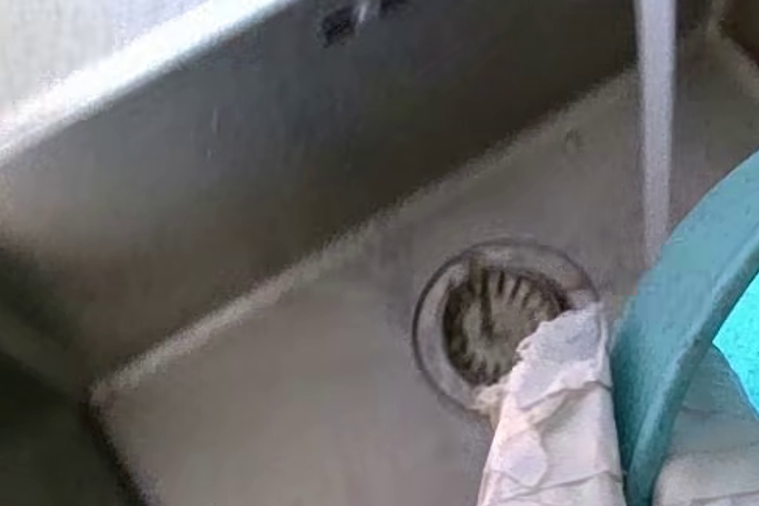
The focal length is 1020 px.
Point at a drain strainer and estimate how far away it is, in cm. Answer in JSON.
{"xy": [508, 286], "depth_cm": 62.3}
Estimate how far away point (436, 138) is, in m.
0.602
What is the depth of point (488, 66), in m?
0.576
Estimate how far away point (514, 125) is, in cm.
64.0
